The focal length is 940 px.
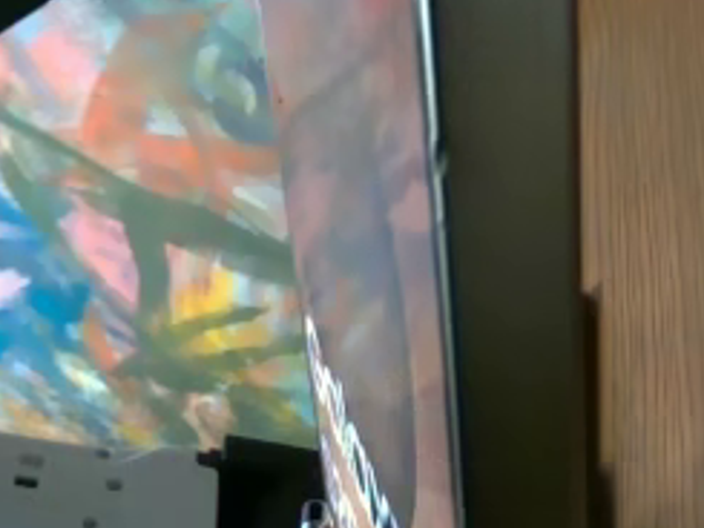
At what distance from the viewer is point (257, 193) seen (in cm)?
106.2

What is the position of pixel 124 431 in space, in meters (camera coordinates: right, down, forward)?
(-0.385, 0.284, 1.536)

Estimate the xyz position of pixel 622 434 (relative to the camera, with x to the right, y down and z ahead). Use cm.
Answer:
(12.3, 7.9, 43.5)

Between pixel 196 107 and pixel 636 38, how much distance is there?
1.681 ft

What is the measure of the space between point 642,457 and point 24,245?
972mm

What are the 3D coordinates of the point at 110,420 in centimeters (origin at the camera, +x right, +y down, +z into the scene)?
(-40.3, 26.0, 151.2)

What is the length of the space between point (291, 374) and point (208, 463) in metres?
1.00

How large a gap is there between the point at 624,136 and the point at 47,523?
1.307 feet

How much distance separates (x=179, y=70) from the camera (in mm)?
948

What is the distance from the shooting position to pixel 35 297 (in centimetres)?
128.4

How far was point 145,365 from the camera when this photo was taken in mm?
1374

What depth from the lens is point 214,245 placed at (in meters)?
1.15

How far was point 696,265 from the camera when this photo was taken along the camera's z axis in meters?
0.45

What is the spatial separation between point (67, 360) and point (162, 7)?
2.247 feet

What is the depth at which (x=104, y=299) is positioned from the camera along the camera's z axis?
126.4 cm

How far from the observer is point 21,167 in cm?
109.5

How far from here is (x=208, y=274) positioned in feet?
3.89
